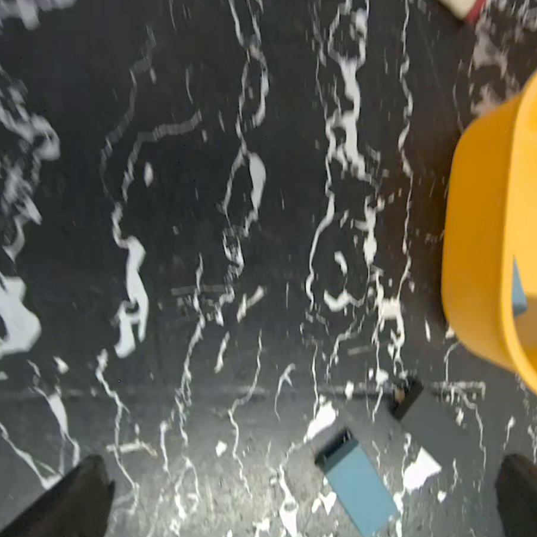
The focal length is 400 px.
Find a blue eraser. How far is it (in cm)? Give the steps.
Location: (364, 496)
Opposite edges: (335, 449), (383, 527)
Size in the image = sqrt((383 - 335)^2 + (527 - 449)^2) = 92 px
Physical size ≈ 5.0 cm
Distance = focal length * physical size / size in the image = 400 * 5.0 / 92 = 21.7 cm
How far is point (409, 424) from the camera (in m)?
0.23
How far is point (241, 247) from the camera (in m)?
0.21
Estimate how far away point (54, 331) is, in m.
0.18
